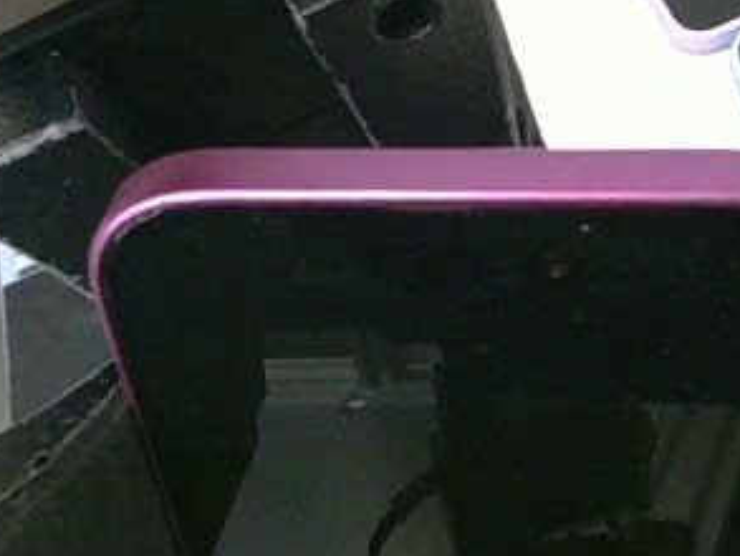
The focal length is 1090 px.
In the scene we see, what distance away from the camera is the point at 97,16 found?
13.1 centimetres

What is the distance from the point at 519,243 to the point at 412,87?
0.05m

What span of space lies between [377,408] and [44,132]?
53 mm

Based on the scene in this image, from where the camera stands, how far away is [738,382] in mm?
107

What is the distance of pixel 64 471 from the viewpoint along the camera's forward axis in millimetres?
110

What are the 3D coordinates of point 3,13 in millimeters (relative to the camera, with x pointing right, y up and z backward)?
(-43, 31, -132)

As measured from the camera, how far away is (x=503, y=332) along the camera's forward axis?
10.6cm

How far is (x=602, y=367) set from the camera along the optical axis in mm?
108

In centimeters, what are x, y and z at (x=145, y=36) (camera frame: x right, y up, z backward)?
(-2.7, 3.0, -13.6)

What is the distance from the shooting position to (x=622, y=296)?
102mm

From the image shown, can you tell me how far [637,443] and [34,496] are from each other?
59 millimetres

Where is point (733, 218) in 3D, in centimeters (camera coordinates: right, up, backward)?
(3.2, 0.5, -9.4)

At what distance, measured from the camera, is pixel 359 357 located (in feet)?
0.36

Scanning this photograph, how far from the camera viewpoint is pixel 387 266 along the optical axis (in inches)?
4.06

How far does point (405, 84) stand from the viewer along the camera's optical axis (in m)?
0.14
